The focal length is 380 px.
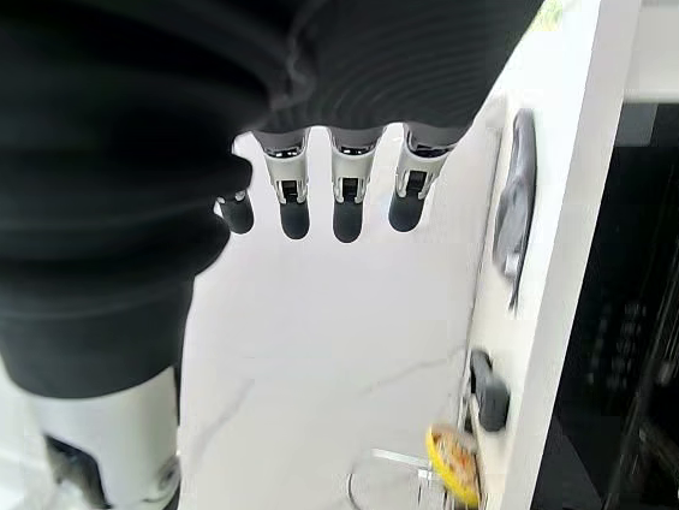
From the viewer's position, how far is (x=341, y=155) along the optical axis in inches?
5.22

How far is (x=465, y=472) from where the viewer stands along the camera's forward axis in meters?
0.731

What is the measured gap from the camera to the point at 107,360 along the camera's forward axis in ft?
0.174

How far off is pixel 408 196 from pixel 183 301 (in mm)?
117

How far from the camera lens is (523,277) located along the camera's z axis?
564 mm

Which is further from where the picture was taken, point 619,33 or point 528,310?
point 528,310

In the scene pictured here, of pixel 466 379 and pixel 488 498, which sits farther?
pixel 466 379

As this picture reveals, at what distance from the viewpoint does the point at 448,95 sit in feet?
0.261

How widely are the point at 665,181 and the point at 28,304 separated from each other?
22.71 inches

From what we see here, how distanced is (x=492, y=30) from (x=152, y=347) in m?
0.075

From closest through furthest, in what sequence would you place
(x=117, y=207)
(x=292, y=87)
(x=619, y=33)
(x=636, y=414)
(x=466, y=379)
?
1. (x=117, y=207)
2. (x=292, y=87)
3. (x=619, y=33)
4. (x=636, y=414)
5. (x=466, y=379)

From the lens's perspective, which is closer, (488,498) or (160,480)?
(160,480)

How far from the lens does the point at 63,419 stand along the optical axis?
5.5 centimetres

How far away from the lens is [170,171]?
50 mm

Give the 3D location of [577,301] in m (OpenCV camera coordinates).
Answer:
(0.281, 0.056, 0.466)

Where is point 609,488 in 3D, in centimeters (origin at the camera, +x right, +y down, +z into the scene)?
(39.0, 33.8, 54.5)

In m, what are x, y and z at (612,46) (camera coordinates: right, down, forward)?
(0.274, -0.209, 0.412)

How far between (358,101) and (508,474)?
60.7 cm

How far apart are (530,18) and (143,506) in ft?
0.363

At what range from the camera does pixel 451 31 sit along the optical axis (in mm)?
65

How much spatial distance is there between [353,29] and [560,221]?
466 millimetres

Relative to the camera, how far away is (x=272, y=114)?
0.072m

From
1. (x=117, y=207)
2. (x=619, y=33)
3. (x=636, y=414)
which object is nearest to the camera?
(x=117, y=207)
